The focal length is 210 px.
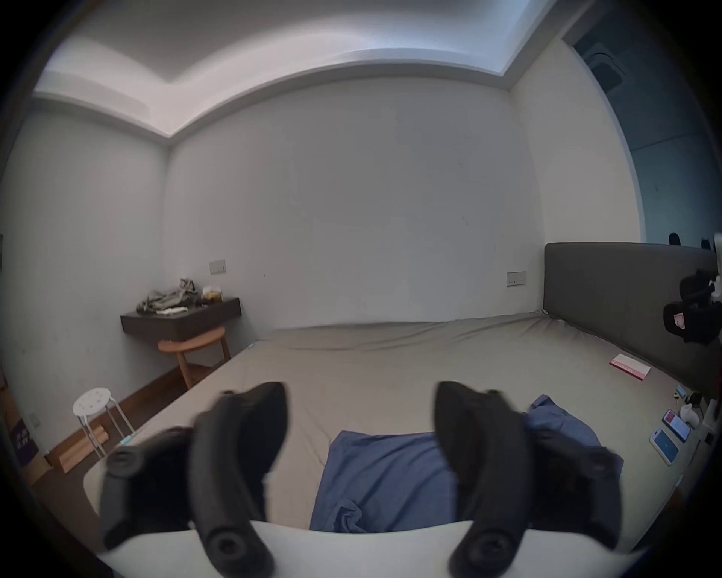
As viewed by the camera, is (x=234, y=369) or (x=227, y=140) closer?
(x=234, y=369)

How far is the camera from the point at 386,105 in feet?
3.708

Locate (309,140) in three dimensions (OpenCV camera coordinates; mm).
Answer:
(-359, -1030, 1220)

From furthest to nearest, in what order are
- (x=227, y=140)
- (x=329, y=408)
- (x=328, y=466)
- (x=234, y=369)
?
(x=227, y=140) → (x=234, y=369) → (x=329, y=408) → (x=328, y=466)

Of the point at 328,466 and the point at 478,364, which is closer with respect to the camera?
the point at 328,466

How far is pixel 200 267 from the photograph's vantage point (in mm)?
1426

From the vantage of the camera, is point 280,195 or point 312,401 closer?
point 312,401

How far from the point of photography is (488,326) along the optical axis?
113.6cm

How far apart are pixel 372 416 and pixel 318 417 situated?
0.540 ft

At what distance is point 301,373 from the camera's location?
0.831 meters

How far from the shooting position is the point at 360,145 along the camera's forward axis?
1.203m

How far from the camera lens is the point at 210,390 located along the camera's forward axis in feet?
2.179

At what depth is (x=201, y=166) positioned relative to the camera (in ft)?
4.223

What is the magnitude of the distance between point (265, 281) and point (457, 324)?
4.314ft

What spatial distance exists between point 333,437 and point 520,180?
5.957ft

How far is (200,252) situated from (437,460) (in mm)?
1941

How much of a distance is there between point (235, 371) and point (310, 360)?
1.197ft

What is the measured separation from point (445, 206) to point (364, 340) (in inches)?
37.81

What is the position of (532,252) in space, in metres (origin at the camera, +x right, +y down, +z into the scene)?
(1.224, -0.265, 1.196)

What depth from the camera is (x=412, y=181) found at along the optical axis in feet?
3.994

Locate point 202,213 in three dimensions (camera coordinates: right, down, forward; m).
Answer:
(-1.293, -0.620, 1.354)

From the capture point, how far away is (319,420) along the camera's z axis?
0.550 metres

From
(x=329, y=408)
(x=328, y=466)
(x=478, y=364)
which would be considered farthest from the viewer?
(x=478, y=364)
